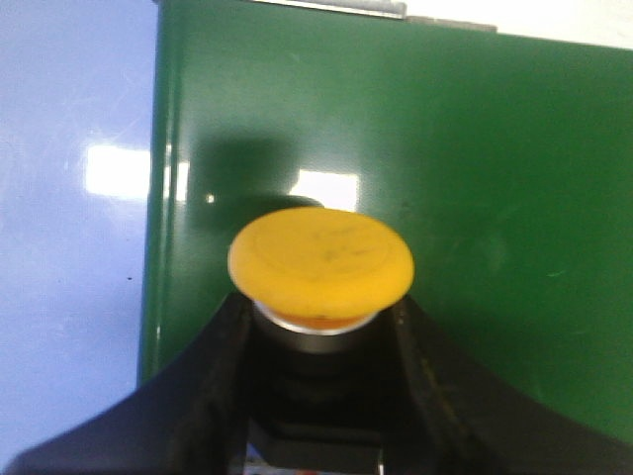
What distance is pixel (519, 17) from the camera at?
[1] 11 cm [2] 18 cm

2

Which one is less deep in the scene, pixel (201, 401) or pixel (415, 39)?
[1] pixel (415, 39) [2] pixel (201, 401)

2

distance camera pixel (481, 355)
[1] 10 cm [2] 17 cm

2

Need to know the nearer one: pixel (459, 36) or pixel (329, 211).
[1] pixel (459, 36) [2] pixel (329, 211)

2

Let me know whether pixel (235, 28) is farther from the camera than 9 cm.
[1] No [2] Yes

2

